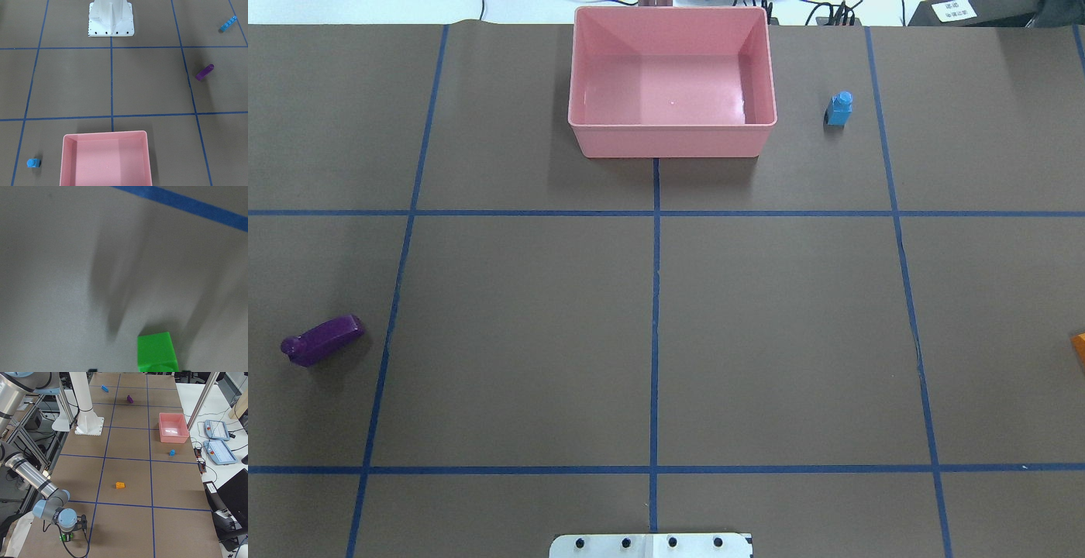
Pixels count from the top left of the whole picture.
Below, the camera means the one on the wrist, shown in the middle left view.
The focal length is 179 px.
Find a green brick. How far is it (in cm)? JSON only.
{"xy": [157, 350], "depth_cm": 15.5}
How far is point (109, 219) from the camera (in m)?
0.147
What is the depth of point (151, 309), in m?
0.168
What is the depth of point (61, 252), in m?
0.157
